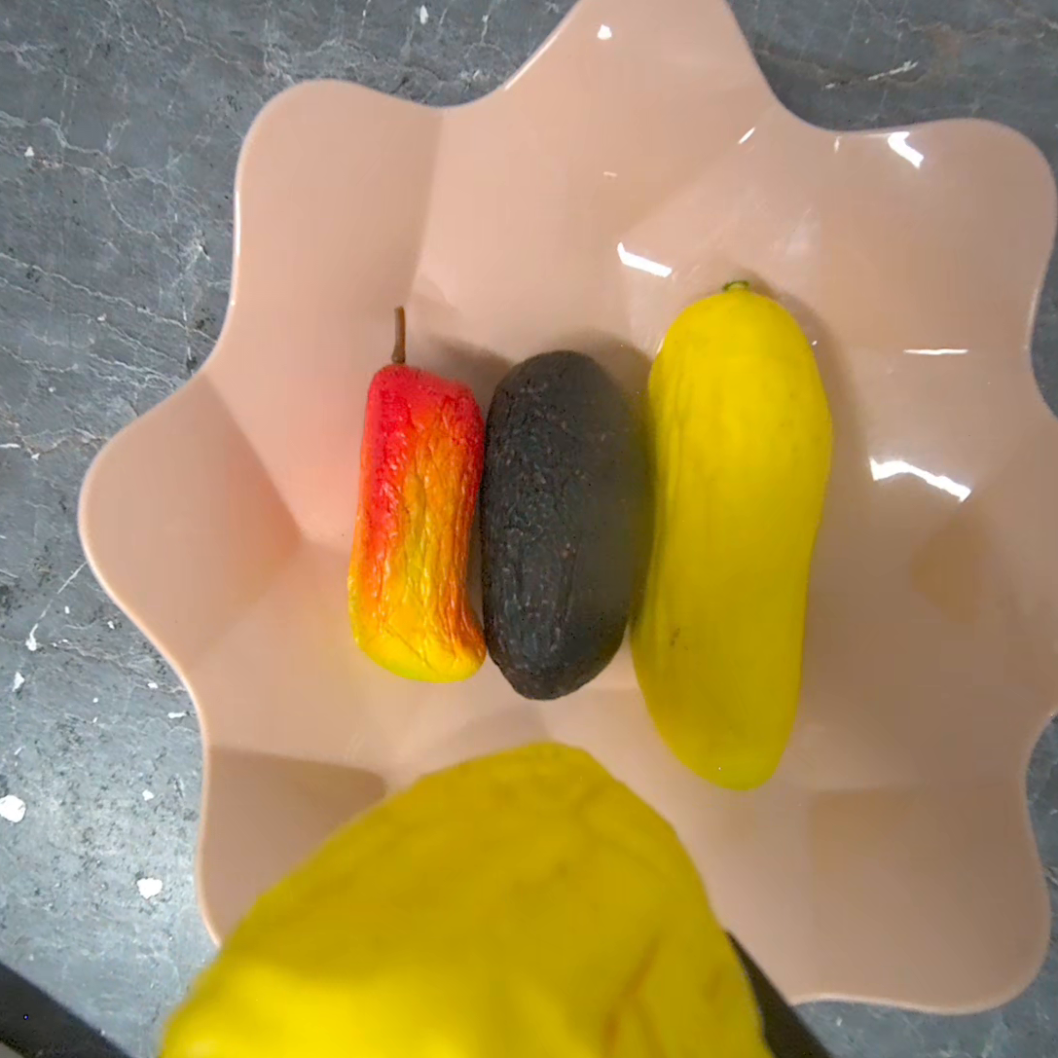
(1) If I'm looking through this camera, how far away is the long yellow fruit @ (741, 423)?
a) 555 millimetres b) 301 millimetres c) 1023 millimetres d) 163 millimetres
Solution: d
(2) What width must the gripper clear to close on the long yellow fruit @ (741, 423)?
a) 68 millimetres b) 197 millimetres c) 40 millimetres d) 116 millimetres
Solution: c
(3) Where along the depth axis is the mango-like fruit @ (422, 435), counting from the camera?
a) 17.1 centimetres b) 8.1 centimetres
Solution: a
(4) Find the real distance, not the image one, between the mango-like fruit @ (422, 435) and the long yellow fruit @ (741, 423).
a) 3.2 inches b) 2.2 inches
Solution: a
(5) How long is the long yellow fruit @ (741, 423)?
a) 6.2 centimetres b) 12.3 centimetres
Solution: b
